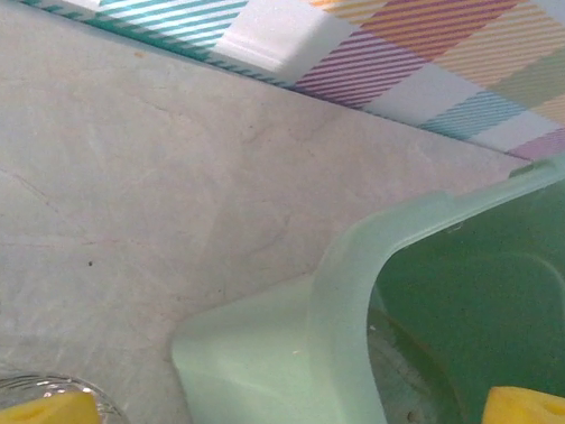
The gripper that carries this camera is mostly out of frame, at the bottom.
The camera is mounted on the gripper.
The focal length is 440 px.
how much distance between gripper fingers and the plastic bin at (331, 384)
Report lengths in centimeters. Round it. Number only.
3
